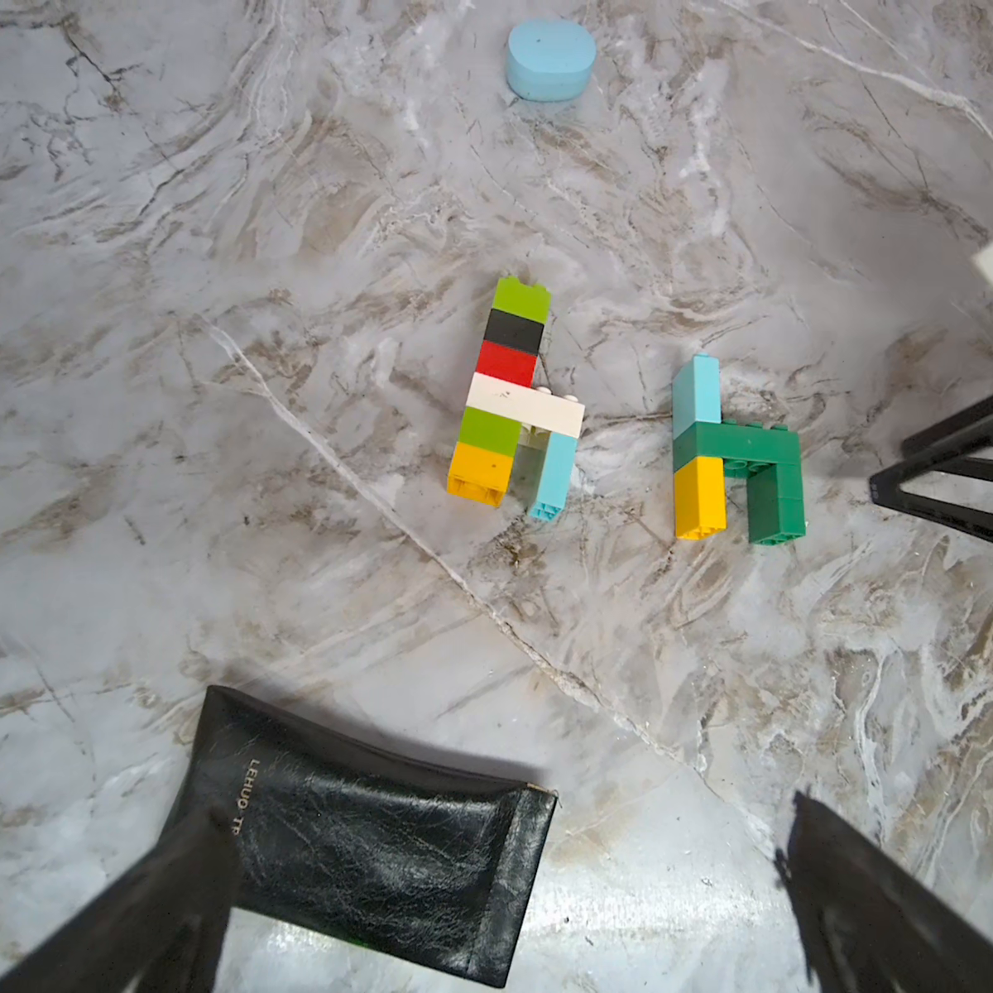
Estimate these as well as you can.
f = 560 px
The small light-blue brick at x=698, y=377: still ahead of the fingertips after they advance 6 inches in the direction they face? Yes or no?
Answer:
yes
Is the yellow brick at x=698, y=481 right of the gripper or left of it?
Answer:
Right, that's it.
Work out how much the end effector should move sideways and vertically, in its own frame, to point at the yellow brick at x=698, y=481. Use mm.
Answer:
Go 106 millimetres to the right and 37 millimetres down.
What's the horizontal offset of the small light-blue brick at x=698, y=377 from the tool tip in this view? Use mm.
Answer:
Approximately 113 millimetres to the right.
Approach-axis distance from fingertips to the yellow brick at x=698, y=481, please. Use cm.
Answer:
22.6 centimetres from the fingertips.
